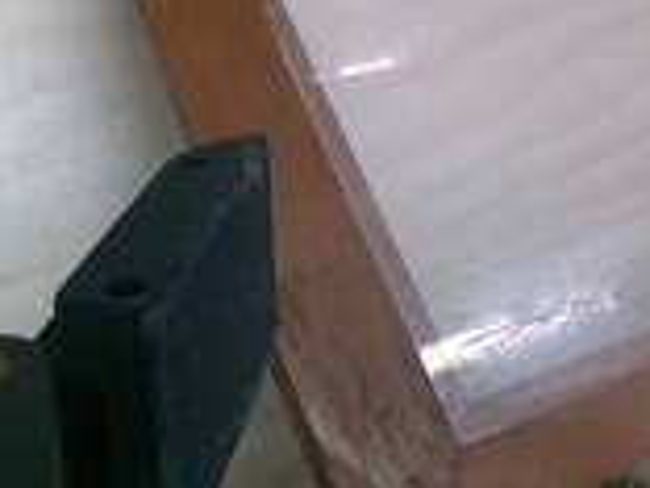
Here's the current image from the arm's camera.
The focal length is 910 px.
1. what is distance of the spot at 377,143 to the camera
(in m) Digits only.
0.175
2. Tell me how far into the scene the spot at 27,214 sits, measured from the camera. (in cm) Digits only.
15.7
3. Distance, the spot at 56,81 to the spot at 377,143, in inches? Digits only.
2.3
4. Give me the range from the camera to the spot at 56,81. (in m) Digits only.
0.165
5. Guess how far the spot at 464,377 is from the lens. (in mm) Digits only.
165
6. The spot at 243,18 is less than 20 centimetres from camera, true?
yep
